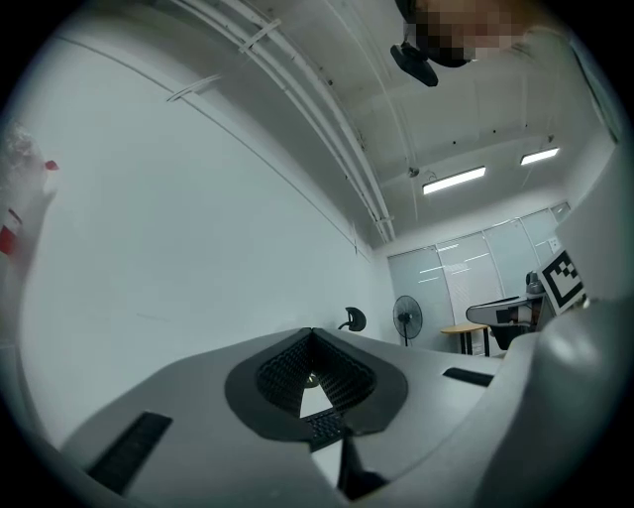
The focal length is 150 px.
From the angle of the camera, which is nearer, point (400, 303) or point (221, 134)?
point (221, 134)

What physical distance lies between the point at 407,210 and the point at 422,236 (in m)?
0.873

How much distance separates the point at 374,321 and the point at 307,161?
8.786 feet

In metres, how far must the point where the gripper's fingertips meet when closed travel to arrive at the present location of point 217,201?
0.791

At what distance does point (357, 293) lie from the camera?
188.9cm

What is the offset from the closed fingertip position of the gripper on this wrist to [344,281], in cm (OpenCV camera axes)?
(30.2, 25.6, 154.6)

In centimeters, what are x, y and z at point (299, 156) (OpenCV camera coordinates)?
(-21.0, -120.3, 164.3)

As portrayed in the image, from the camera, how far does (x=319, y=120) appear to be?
3.905ft

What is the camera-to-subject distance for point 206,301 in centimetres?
49.7

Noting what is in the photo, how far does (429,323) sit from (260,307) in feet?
10.572

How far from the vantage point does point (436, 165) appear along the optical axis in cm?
240.0

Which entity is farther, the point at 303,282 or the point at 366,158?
the point at 366,158

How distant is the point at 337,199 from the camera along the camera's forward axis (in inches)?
92.58

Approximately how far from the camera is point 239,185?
776 millimetres

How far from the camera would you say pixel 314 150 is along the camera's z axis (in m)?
2.135

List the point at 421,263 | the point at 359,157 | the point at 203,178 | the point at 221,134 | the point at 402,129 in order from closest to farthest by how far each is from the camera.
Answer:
1. the point at 203,178
2. the point at 221,134
3. the point at 359,157
4. the point at 402,129
5. the point at 421,263

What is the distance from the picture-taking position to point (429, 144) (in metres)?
2.133

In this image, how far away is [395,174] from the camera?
2.777 m

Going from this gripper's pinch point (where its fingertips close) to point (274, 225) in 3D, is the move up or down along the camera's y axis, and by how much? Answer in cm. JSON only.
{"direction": "up", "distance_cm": 23.9}

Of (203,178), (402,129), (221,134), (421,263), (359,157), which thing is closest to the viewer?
(203,178)

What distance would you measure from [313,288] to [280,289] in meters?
0.336

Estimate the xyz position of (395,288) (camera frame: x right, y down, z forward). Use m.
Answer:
(1.755, 0.764, 3.054)

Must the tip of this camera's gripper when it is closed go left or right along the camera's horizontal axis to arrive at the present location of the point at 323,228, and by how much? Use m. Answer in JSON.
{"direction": "right", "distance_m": 0.062}

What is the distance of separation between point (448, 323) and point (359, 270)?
2.197 metres

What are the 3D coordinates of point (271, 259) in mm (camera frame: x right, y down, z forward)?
(-264, 33, 857)

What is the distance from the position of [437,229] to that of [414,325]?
7.456 ft

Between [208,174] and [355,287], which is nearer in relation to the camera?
[208,174]
